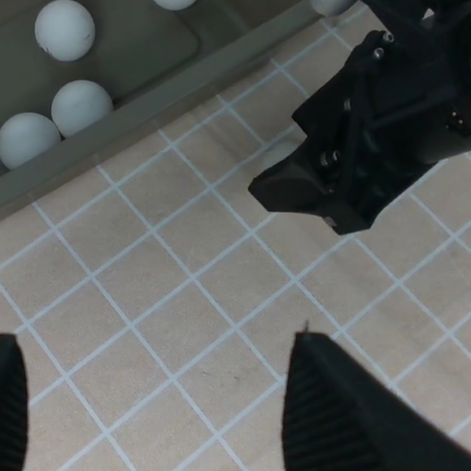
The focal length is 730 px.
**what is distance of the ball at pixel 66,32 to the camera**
47.6 centimeters

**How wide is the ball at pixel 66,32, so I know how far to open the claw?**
4.0 centimeters

